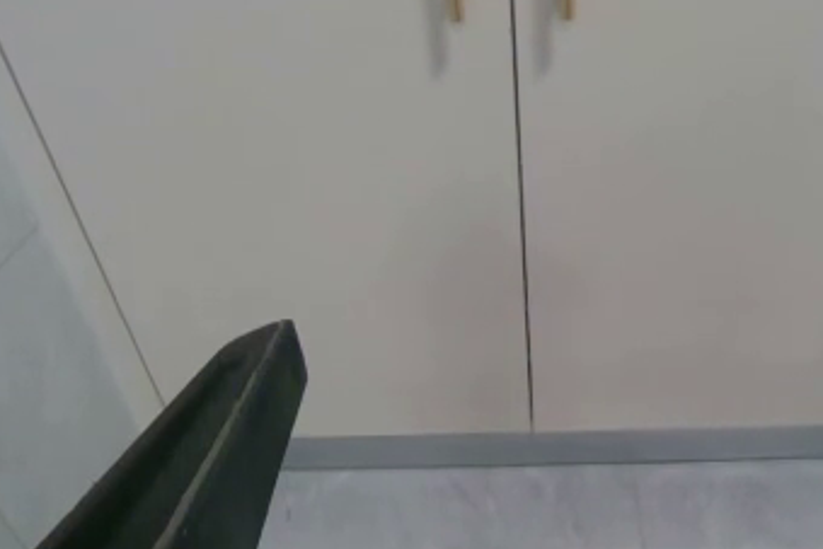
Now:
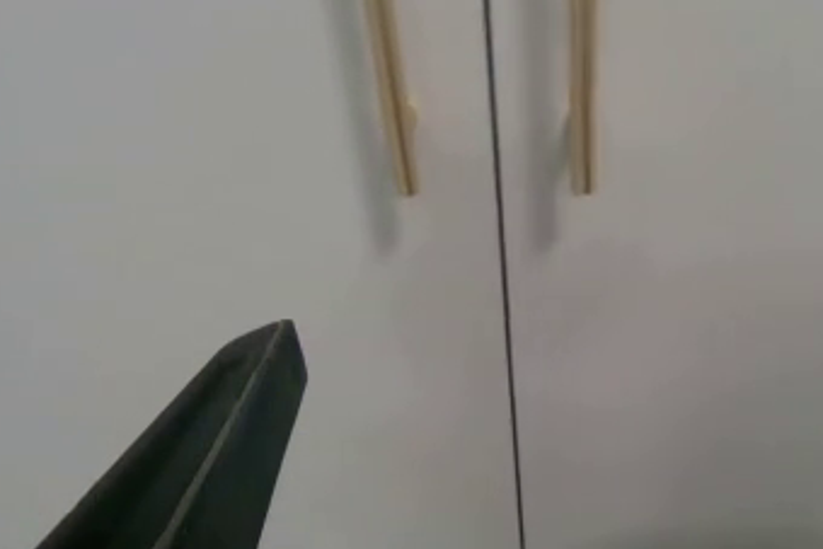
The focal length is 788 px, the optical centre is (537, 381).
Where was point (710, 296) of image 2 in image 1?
[652, 104]
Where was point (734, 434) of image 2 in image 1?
[675, 219]
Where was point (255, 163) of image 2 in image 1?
[360, 1]
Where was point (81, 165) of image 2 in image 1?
[249, 2]
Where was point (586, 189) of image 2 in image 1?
[570, 16]
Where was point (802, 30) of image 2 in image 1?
out of view
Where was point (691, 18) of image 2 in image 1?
out of view
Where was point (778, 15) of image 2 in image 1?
out of view
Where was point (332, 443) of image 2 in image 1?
[394, 226]
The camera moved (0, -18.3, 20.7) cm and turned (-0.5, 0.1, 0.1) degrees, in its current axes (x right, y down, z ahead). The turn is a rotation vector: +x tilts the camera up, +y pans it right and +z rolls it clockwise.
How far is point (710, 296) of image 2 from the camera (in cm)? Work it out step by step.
In image 1: (652, 104)
Lens distortion: small
Without the rotation = (652, 104) rotated by (0.5, -0.1, -0.1) degrees = (650, 96)
Parallax in y = 96 − 296 = -200 px
Pixels from centre = 96 − 381 = -285 px
Depth = (focal length × move down − pixels from centre × move ahead) ÷ parallax = (788 × (-18.3) − (-285) × 20.7) ÷ (-200) = (-14420.4 − (-5899.5)) ÷ (-200) = -8520.9 ÷ (-200) = 42.6 cm
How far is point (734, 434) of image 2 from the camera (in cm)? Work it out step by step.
In image 1: (675, 219)
Lens distortion: small
Without the rotation = (675, 219) rotated by (0.5, -0.1, -0.1) degrees = (674, 212)
Parallax in y = 212 − 434 = -222 px
Pixels from centre = 212 − 381 = -169 px
Depth = (focal length × move down − pixels from centre × move ahead) ÷ parallax = (788 × (-18.3) − (-169) × 20.7) ÷ (-222) = (-14420.4 − (-3498.3)) ÷ (-222) = -10922.1 ÷ (-222) = 49.2 cm
